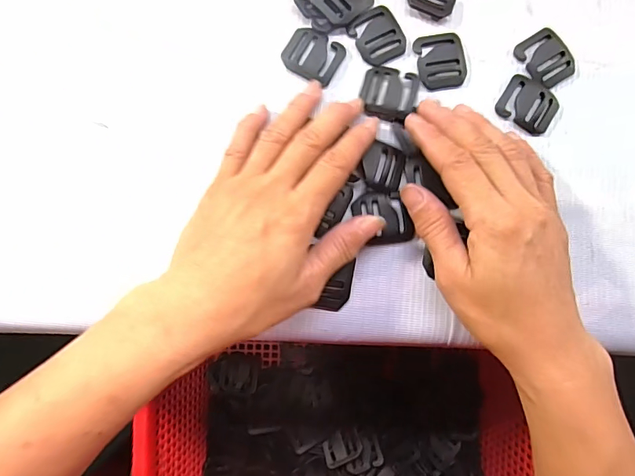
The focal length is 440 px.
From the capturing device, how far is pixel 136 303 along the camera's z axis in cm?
21.3

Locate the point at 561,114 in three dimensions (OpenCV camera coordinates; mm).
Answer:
(154, -79, 269)

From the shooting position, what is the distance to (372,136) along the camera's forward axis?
0.830ft

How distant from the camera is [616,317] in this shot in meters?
0.257

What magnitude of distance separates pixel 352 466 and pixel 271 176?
28.8 centimetres

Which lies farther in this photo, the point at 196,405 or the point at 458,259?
the point at 196,405

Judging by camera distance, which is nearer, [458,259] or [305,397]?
[458,259]

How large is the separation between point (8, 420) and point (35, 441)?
19mm

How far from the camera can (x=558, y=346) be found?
8.15 inches

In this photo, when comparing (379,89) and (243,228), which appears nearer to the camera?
(243,228)

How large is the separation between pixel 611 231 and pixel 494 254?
4.28 inches

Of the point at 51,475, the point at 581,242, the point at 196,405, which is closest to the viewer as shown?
the point at 51,475

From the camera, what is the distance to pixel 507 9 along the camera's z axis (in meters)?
0.276

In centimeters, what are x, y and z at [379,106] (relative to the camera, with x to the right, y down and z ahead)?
(3.8, -8.2, 26.6)

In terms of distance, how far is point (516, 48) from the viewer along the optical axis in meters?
0.273

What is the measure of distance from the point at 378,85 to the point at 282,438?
30.9cm

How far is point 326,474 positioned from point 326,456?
21 mm

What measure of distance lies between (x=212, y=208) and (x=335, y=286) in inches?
3.21

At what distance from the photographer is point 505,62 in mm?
273

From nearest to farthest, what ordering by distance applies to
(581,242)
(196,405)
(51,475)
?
(51,475) → (581,242) → (196,405)

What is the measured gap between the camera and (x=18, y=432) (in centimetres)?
19.8

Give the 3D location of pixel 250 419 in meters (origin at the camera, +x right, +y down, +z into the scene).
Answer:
(-0.059, 0.161, 0.396)

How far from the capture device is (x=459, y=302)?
22.3cm
